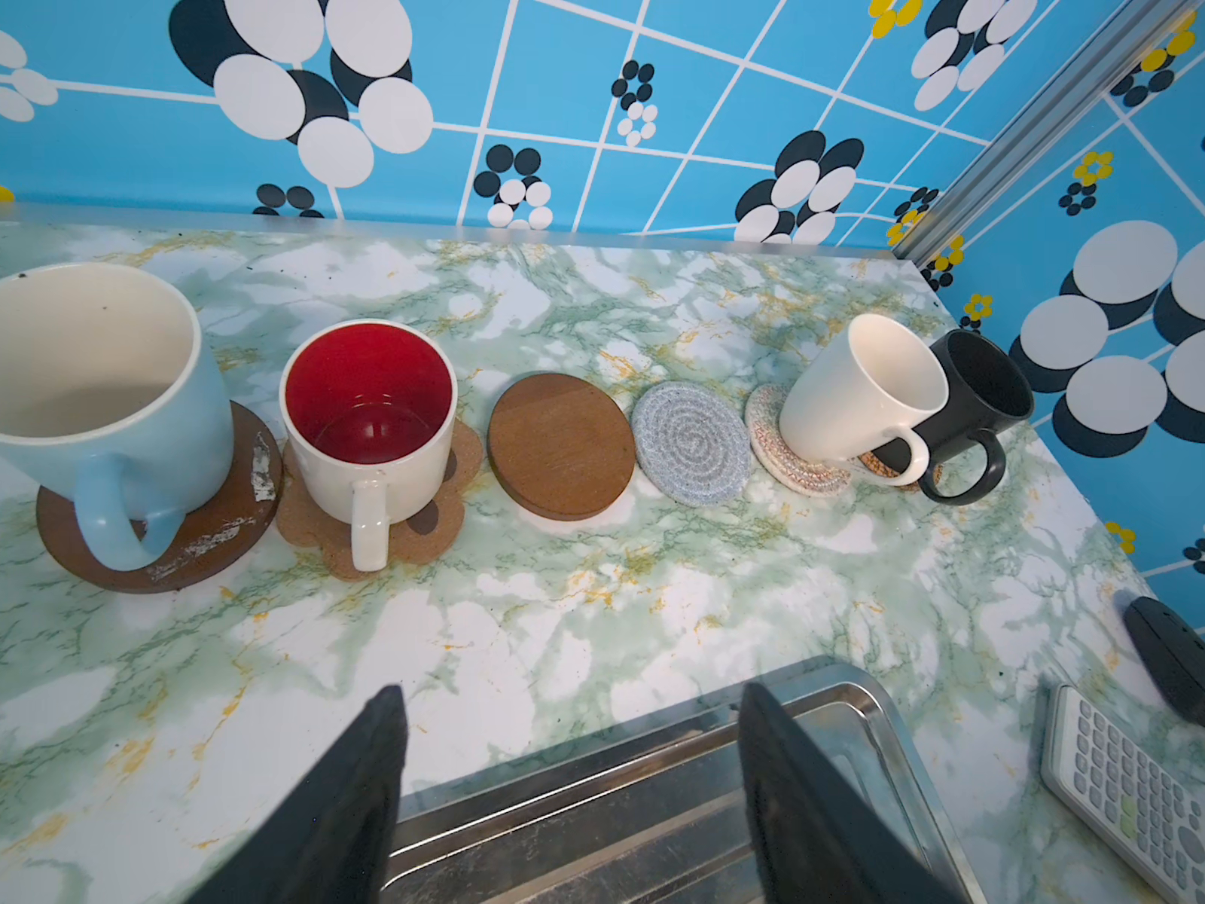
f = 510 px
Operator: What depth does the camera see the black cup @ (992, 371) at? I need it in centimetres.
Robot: approximately 43 centimetres
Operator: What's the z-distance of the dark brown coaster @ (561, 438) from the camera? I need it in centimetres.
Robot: approximately 37 centimetres
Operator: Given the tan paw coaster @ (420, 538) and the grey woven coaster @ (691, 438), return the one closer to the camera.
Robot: the tan paw coaster
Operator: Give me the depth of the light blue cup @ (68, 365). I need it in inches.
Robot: approximately 9 inches
